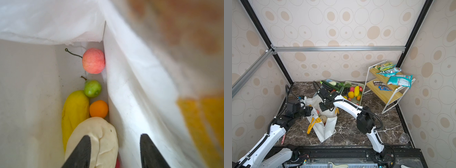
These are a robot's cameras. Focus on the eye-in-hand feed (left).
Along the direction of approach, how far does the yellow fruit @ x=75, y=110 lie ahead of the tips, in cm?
8.3 centimetres or so.

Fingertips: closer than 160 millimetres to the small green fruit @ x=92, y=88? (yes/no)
Yes.

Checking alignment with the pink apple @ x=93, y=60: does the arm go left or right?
Should be left.

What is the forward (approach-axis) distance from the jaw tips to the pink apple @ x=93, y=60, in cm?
It's 11.3 centimetres.

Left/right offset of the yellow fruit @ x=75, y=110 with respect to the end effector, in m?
Should be 0.064 metres left.

